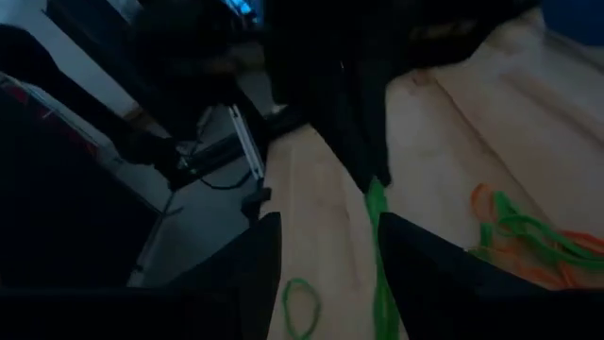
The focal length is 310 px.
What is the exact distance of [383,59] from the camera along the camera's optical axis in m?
0.143

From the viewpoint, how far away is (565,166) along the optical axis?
29.1 centimetres

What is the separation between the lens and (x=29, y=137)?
1.905 m

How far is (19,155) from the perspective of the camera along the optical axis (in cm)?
181.0

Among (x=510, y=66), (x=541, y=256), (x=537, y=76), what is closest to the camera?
(x=541, y=256)

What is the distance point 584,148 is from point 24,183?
7.845ft

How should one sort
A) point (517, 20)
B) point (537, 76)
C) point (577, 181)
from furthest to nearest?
point (517, 20)
point (537, 76)
point (577, 181)

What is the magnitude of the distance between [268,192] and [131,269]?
202.8 centimetres

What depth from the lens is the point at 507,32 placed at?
480 millimetres

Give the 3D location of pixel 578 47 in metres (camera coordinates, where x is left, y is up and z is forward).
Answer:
(-0.347, 0.156, 0.384)

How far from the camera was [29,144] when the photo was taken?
188.4cm

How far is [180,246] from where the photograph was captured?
205.2cm

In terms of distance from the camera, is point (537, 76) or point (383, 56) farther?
point (537, 76)

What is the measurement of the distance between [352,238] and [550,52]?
361 millimetres

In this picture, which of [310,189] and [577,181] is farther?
[310,189]

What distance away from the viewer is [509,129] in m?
0.355

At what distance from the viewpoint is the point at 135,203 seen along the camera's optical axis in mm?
2380

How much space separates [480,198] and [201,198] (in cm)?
230.0

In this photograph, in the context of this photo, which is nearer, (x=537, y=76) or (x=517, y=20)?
(x=537, y=76)

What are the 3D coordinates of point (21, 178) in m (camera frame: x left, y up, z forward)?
(1.631, -0.042, 1.756)

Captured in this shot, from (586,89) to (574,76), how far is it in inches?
1.09

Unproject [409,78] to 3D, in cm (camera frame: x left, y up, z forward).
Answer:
(-18.6, 16.4, 54.2)

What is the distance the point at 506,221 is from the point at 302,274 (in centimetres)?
22.4
